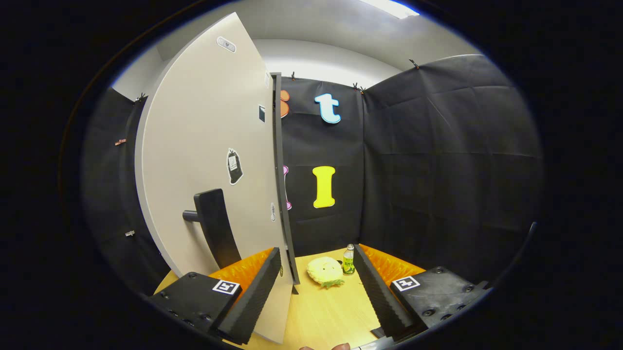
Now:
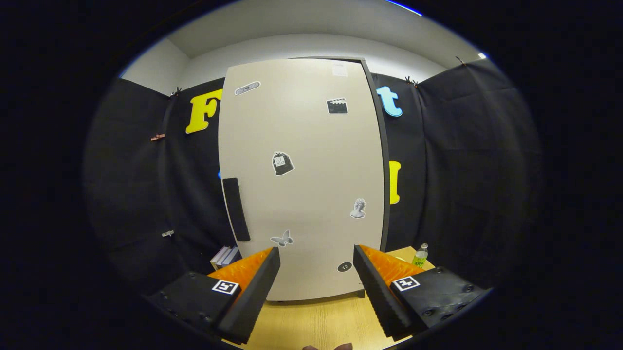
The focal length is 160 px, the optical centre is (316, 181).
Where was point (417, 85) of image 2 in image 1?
[364, 91]
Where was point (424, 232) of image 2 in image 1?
[365, 234]
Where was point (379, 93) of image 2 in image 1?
[318, 100]
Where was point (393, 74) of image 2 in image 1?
[341, 80]
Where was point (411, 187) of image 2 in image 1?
[347, 191]
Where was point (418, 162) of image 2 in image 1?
[357, 167]
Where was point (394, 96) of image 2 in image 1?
[334, 103]
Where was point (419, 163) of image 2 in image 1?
[358, 167]
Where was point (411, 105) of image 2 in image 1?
[353, 111]
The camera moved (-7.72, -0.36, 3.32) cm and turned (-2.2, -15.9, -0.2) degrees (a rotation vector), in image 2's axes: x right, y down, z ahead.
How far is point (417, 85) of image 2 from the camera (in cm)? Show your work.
In image 1: (364, 91)
Lens distortion: too large to triangulate
Depth ≈ 49.1 cm
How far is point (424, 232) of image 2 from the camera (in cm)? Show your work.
In image 1: (365, 234)
Lens distortion: too large to triangulate
Depth ≈ 57.0 cm
